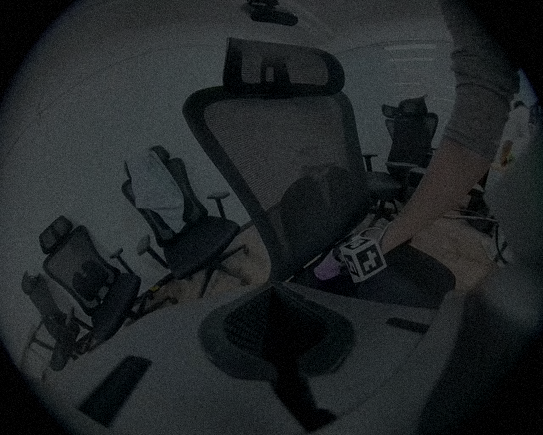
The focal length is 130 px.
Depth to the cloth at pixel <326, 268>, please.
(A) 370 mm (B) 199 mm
(A)
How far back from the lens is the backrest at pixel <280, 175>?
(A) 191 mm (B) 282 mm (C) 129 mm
(B)
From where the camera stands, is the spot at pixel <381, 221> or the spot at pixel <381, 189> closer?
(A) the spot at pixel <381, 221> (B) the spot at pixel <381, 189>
(B)
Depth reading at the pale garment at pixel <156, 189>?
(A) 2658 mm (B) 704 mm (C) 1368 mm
(B)
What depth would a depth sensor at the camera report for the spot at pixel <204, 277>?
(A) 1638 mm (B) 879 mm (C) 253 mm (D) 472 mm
(B)
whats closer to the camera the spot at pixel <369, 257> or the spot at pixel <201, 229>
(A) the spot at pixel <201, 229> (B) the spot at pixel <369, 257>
(B)
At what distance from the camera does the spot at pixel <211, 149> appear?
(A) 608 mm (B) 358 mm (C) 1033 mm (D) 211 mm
(D)
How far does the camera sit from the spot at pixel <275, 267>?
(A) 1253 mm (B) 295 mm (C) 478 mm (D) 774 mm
(B)
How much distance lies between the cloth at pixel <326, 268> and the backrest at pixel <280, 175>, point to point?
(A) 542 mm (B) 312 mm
(B)
